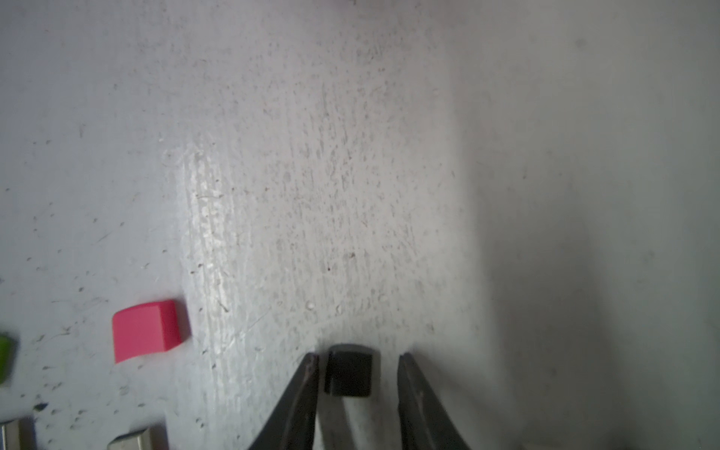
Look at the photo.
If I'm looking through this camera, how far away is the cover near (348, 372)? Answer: 9.3 centimeters.
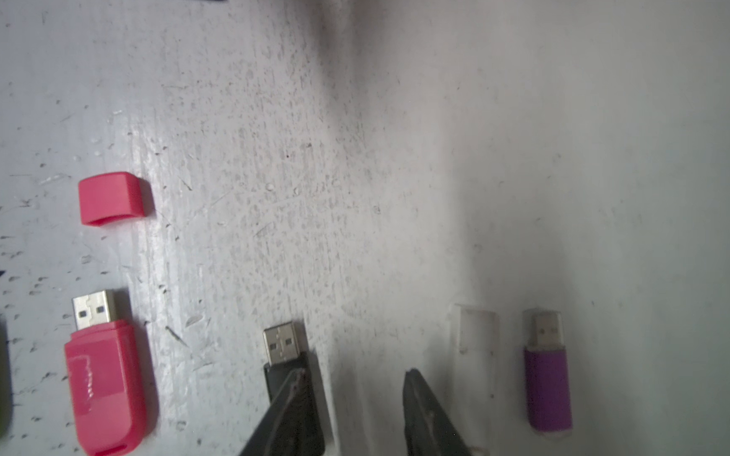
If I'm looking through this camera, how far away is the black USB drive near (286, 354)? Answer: 11.6 centimeters.
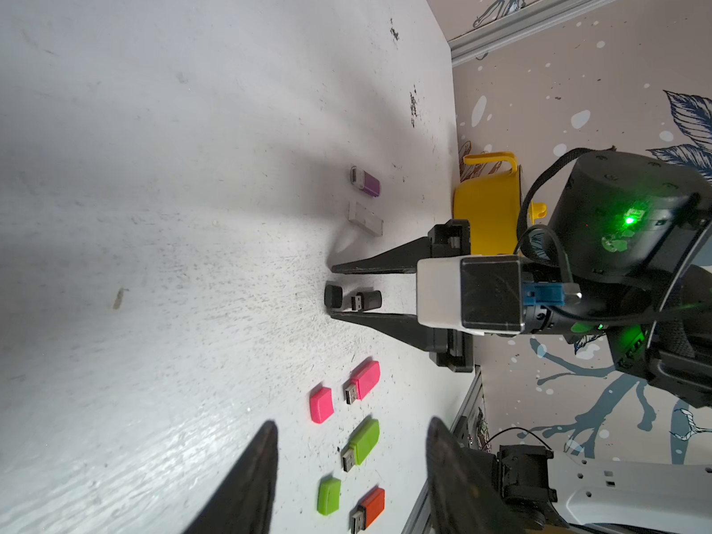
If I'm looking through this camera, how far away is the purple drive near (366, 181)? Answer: 29.5 centimeters.
